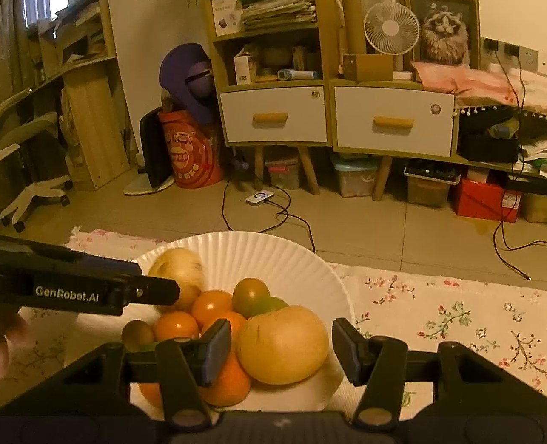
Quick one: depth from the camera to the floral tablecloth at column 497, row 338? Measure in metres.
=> 0.192 metres.
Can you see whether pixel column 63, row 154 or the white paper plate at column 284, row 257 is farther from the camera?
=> Pixel column 63, row 154.
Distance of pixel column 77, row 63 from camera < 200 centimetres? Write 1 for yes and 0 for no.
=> 1
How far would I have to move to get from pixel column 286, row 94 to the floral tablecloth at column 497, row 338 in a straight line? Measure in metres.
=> 0.918 metres.
